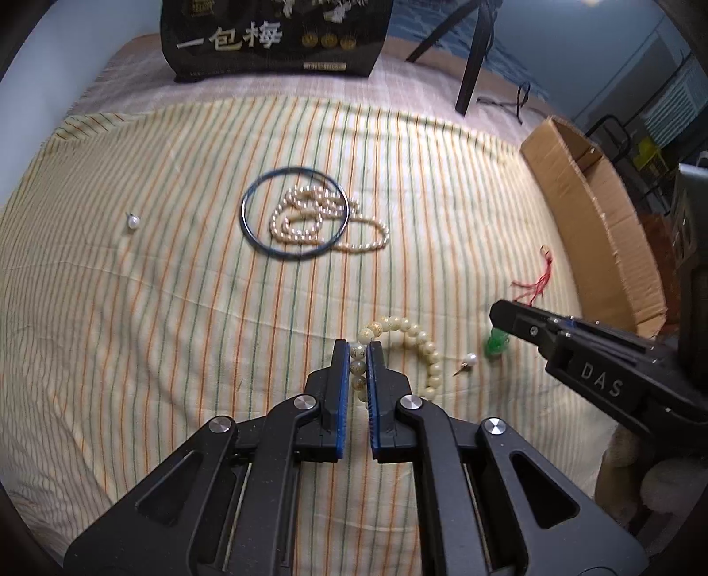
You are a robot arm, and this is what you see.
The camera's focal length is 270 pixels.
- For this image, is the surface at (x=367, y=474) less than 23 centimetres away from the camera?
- Yes
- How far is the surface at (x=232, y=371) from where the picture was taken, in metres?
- 0.130 metres
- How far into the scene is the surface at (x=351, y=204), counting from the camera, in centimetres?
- 18.1 centimetres
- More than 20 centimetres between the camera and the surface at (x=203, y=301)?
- No
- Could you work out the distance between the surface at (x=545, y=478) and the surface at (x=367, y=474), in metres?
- 0.115 metres
